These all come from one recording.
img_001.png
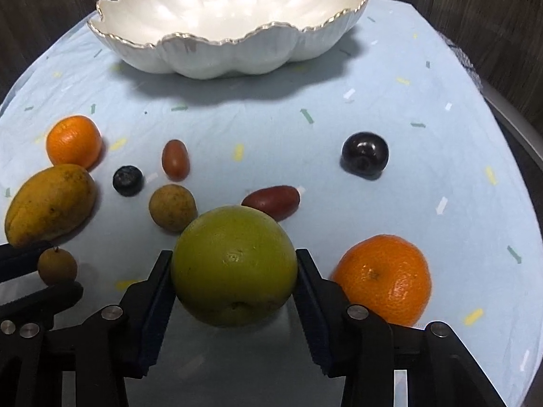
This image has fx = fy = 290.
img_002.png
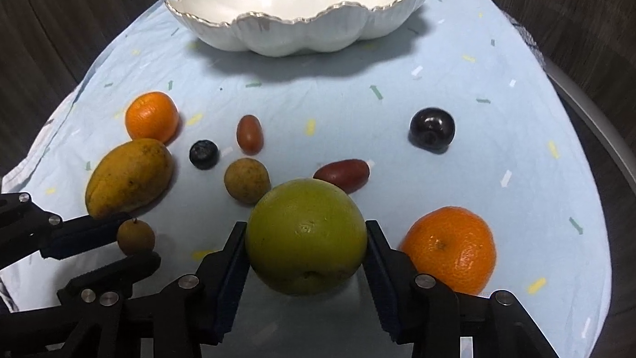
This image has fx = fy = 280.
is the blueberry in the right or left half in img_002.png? left
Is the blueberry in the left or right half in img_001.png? left
